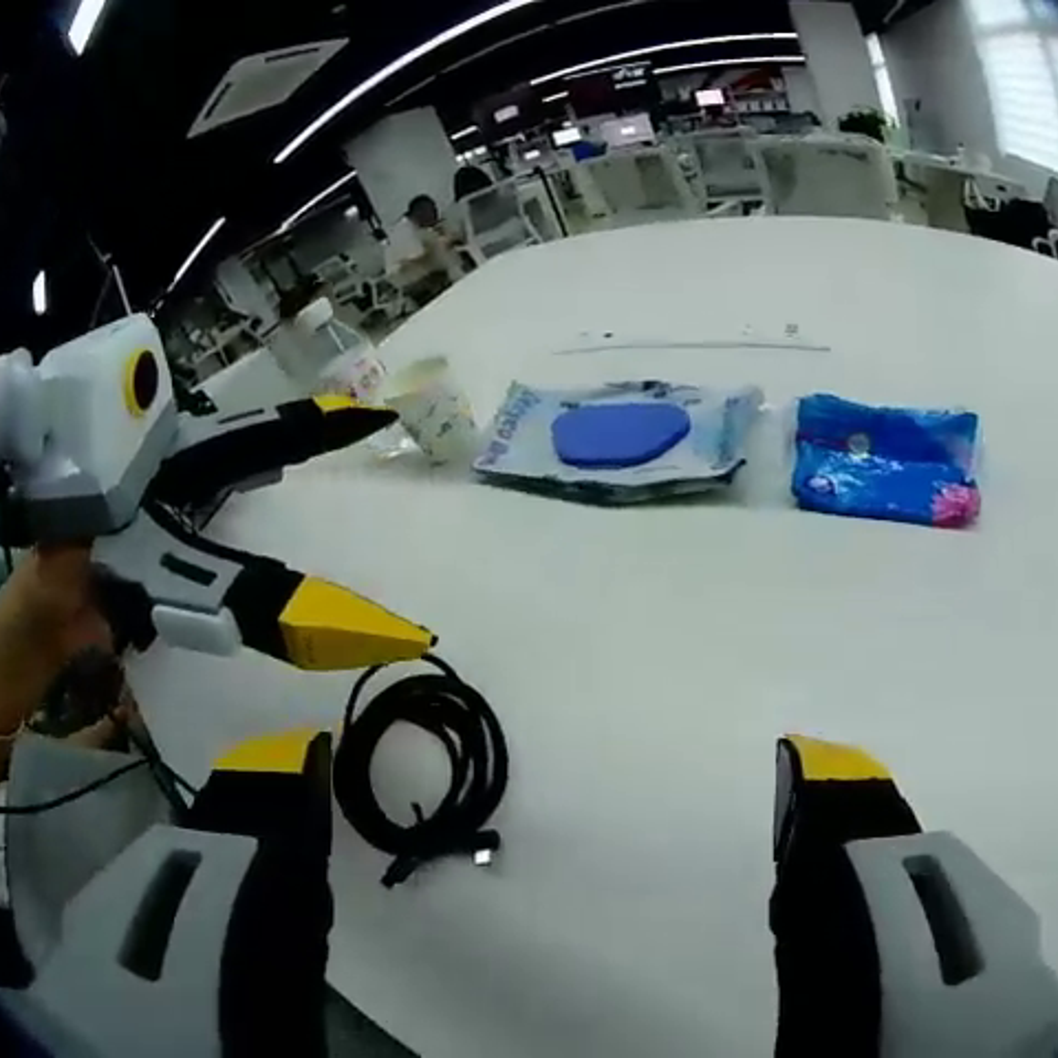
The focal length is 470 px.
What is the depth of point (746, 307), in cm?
43.5
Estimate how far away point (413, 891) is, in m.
0.176
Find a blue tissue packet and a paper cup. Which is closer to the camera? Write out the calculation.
Blue tissue packet: pixel (895, 463), depth ≈ 23.1 cm
Paper cup: pixel (430, 402), depth ≈ 35.9 cm
Compare the depths: 23.1 < 35.9
Answer: blue tissue packet
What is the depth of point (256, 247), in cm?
404.2
